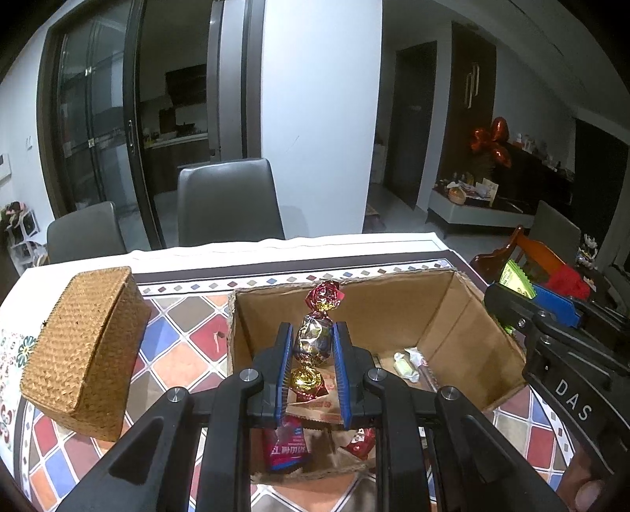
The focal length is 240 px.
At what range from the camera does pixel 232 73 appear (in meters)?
0.918

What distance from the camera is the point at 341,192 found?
4.301 ft

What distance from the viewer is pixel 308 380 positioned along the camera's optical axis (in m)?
0.105

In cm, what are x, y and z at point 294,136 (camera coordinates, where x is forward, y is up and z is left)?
(107.7, 65.3, 8.6)

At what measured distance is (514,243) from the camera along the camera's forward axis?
0.606 m

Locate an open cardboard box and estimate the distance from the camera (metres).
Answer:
(394, 315), 0.253 metres

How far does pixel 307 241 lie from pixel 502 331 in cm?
44.9

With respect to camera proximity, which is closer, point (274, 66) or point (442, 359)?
point (442, 359)

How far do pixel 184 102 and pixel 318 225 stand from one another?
9.617 ft

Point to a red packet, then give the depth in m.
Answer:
(285,446), 0.178 m

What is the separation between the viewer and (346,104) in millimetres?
1009

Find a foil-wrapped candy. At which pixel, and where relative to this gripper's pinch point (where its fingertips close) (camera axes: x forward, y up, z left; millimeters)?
(313, 343), offset (-22, 0, -1)

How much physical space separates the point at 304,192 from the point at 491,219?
2113 millimetres

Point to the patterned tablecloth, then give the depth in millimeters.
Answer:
(188, 327), 339 millimeters

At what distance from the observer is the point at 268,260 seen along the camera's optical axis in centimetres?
49.2

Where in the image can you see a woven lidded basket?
(86,350)

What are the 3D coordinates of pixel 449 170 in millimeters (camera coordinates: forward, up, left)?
(2062, 1005, -1412)

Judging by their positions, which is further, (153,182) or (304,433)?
(153,182)

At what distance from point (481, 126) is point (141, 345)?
2.968 metres

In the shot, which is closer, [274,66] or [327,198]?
[274,66]

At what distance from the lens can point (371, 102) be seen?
1013mm

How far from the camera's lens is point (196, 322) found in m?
0.350

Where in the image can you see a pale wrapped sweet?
(407, 364)
